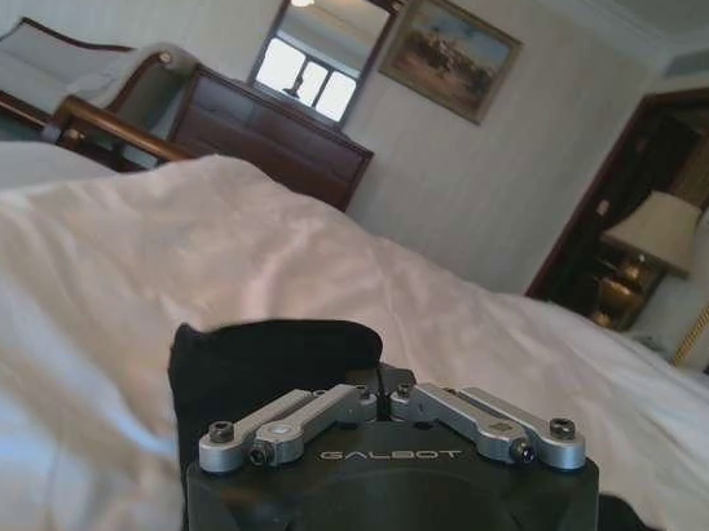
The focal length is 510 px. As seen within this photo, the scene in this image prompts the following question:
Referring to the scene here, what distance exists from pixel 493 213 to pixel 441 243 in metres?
0.424

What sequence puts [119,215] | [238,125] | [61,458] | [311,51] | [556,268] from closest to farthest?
[61,458] → [119,215] → [238,125] → [311,51] → [556,268]

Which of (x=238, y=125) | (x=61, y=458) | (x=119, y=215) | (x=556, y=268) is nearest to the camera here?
(x=61, y=458)

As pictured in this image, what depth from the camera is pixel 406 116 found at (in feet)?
11.312

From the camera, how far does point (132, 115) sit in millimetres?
2809

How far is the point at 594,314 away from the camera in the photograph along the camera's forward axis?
8.470 feet

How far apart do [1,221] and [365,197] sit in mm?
3229

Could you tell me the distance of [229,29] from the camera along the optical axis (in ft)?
10.558

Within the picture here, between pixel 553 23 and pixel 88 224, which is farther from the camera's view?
pixel 553 23

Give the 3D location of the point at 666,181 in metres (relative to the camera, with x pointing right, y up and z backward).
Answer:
(2.000, 0.539, -3.269)

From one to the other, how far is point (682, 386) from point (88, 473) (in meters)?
1.177

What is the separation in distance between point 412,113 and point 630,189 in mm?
1571

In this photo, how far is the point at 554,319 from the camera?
152.3 cm

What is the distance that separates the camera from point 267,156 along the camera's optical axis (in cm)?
298.1

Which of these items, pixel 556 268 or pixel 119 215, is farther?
pixel 556 268

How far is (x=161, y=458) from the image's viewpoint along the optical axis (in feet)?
0.961

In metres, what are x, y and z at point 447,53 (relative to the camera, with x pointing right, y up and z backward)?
(0.612, 1.403, -3.363)

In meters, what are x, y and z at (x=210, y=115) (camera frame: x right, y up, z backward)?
(-0.825, 0.859, -2.901)

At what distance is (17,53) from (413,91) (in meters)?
2.466

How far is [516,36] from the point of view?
132.96 inches

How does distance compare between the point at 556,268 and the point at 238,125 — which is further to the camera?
the point at 556,268

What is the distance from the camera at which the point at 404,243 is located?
3.658 metres

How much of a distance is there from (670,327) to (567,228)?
1.353m
